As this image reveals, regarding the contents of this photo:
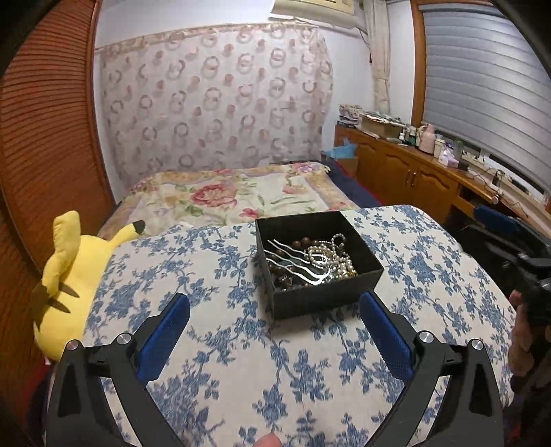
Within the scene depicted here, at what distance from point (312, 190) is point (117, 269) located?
1043 millimetres

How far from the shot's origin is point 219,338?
0.207 m

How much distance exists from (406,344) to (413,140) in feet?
6.624

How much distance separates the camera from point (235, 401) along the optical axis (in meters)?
0.151

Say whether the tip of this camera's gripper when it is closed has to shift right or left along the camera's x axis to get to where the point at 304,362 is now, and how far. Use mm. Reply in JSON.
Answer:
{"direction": "right", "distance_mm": 30}

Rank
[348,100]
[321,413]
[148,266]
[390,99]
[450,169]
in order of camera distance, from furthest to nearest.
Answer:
[348,100] > [390,99] > [450,169] > [148,266] > [321,413]

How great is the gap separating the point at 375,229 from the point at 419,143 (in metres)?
1.558

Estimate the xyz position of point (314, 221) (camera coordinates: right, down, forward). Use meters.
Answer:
(0.057, -0.018, 0.307)

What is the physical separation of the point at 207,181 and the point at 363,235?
3.673 feet

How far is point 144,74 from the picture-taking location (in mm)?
1237

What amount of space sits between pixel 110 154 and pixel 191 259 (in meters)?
2.139

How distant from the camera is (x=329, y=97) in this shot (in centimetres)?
183.7

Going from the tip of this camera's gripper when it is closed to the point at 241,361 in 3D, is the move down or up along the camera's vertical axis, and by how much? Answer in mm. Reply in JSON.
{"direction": "down", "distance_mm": 96}

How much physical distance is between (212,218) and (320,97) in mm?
1787

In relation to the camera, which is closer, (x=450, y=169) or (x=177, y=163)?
(x=450, y=169)

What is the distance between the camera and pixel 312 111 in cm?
189.4

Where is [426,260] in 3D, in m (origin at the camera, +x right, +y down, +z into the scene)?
(0.266, 0.046, 0.302)

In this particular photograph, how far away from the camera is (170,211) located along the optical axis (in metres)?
0.944

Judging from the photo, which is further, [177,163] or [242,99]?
[177,163]

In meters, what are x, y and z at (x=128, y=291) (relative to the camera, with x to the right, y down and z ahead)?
(-0.213, 0.084, 0.247)

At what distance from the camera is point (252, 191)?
115.1 cm

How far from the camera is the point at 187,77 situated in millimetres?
1414

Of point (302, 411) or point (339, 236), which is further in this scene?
point (339, 236)

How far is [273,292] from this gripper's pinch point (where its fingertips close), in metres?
0.071

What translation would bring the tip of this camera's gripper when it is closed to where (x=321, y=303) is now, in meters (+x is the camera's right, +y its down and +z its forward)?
(0.052, 0.042, 0.092)

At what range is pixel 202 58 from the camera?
4.418 ft

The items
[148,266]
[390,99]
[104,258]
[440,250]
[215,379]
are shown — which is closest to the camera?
[215,379]
